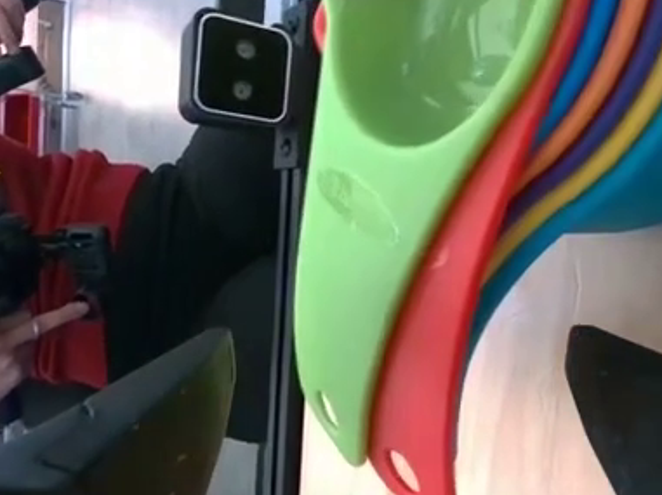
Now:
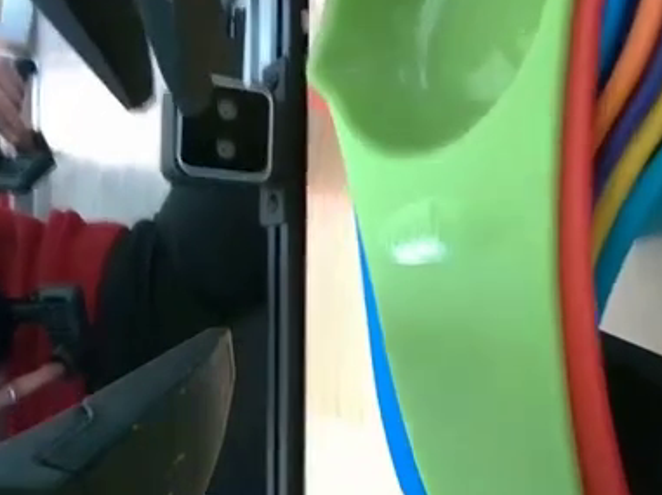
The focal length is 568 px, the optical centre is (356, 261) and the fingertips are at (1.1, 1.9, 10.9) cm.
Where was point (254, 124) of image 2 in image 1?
[272, 67]
